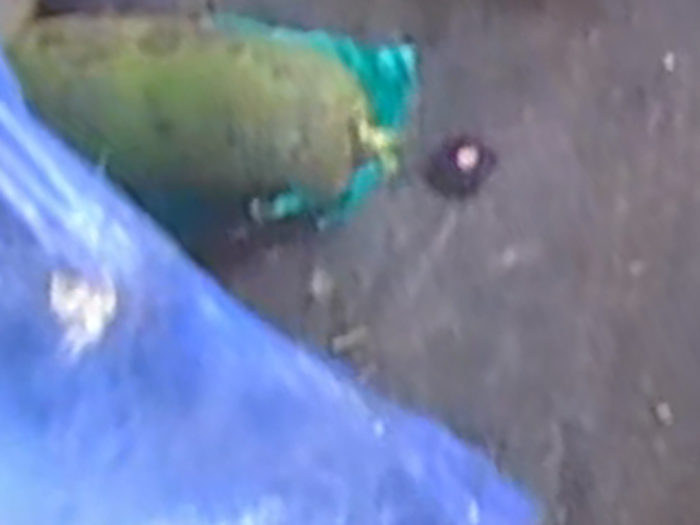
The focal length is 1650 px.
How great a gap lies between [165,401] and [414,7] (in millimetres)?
287

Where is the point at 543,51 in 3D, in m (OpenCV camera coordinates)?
(0.075, -0.082, 0.635)

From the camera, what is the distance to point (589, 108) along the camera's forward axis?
0.618 meters

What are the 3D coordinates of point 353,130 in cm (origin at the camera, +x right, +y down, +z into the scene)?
(0.1, -4.6, 56.8)

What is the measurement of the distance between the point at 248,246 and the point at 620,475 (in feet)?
0.515

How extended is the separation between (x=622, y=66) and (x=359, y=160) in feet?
0.395

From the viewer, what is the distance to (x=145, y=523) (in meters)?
0.404

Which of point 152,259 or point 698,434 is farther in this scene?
point 698,434

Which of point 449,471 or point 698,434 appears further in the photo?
point 698,434

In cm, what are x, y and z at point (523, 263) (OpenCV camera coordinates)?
(6.1, 0.0, 58.0)

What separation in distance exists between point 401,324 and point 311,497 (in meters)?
0.160

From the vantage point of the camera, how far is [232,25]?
0.578 metres

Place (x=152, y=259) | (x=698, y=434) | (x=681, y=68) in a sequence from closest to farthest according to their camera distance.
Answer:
(x=152, y=259) < (x=698, y=434) < (x=681, y=68)

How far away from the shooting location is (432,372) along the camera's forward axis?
0.555 meters

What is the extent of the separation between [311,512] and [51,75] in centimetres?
21.4

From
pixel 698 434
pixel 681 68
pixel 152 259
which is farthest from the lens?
pixel 681 68

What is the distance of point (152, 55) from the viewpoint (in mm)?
573

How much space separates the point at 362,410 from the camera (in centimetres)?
43.3

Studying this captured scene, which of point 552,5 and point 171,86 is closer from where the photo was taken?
point 171,86

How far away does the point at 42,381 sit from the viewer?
39.7 cm

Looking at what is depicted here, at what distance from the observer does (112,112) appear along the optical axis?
22.12 inches

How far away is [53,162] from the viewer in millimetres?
413

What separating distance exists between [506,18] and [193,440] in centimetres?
29.2
